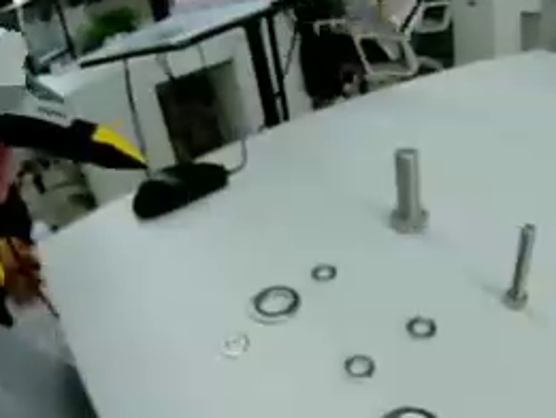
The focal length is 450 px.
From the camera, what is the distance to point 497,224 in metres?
0.35

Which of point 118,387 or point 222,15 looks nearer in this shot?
point 118,387

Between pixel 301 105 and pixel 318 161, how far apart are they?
2068mm

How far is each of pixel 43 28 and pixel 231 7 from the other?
4013 millimetres

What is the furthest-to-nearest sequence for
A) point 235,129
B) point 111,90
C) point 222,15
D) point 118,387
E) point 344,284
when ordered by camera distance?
point 235,129
point 111,90
point 222,15
point 344,284
point 118,387

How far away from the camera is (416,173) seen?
34.1 centimetres

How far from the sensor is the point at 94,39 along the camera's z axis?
3282 mm

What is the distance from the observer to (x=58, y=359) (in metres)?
0.31

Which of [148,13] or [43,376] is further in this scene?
[148,13]

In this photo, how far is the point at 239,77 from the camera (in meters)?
2.13

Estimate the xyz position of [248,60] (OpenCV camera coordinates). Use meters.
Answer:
(-0.146, -0.721, 2.103)

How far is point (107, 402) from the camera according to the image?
26.2 cm

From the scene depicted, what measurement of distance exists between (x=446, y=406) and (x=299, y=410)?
3.24 inches

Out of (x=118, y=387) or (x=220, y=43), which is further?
(x=220, y=43)

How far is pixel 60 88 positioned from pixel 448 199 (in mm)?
2030

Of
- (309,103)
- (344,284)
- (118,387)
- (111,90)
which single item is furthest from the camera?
(309,103)

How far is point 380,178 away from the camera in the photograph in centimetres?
45.5

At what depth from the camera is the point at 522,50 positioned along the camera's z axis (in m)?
2.87

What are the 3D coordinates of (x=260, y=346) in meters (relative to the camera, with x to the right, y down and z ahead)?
(-0.011, 0.088, 0.282)

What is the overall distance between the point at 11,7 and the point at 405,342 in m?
4.95

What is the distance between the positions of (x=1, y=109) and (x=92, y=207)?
229.9 centimetres

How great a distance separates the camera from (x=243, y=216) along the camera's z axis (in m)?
0.44

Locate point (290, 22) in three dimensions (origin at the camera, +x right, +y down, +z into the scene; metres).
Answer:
(0.058, -1.049, 2.374)
